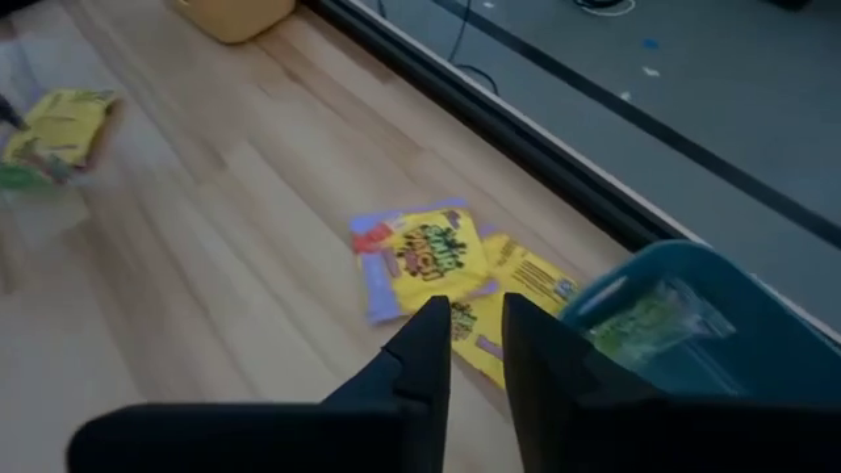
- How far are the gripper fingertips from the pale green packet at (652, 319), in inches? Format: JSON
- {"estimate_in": 5.4}
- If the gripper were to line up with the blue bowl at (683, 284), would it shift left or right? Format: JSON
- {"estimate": "right"}
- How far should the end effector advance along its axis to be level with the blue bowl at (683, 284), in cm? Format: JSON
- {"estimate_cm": 9.4}
